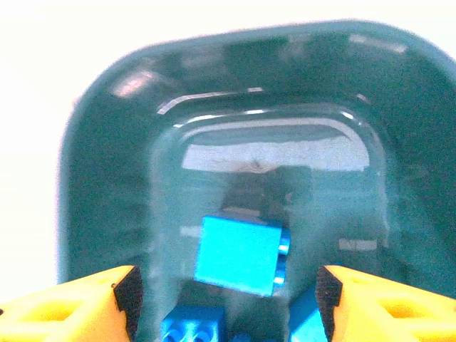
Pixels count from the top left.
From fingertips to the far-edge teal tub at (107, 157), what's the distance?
88 millimeters

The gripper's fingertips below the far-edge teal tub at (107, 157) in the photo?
yes

